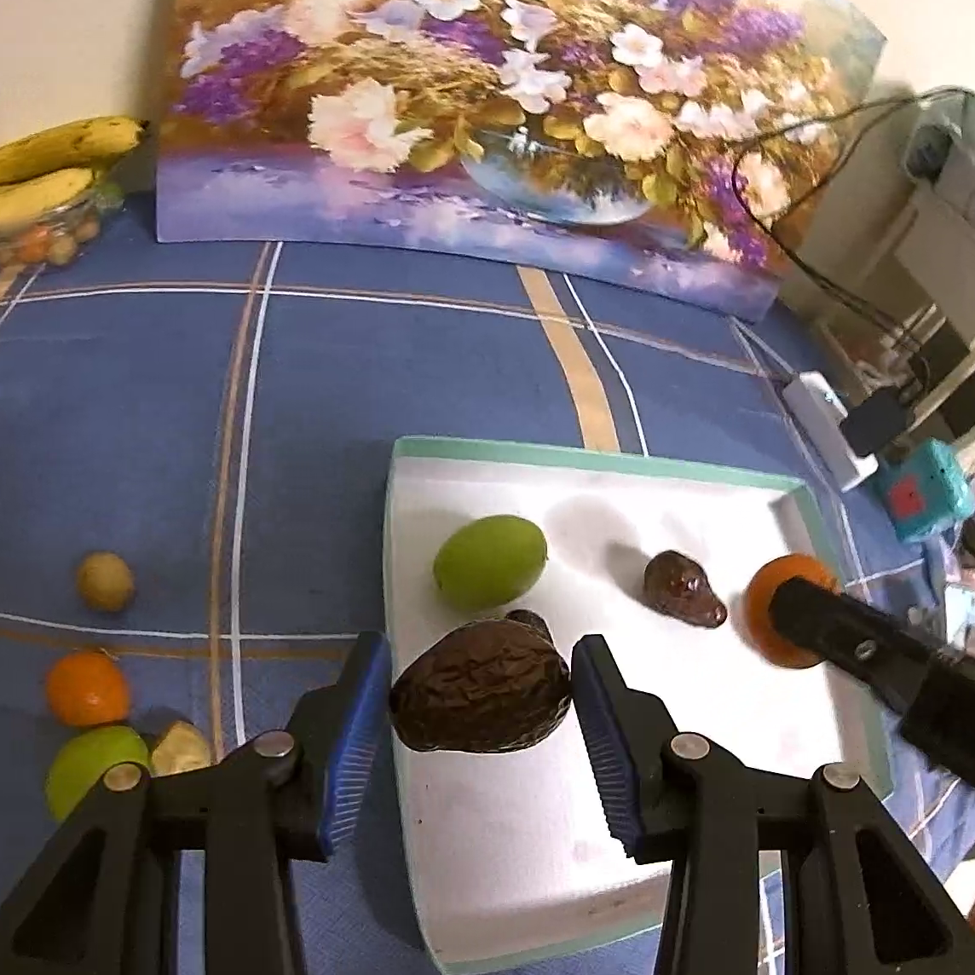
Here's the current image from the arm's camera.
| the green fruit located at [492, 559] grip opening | 0.05 m |
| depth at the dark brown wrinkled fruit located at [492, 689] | 0.11 m |
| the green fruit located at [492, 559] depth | 0.22 m |
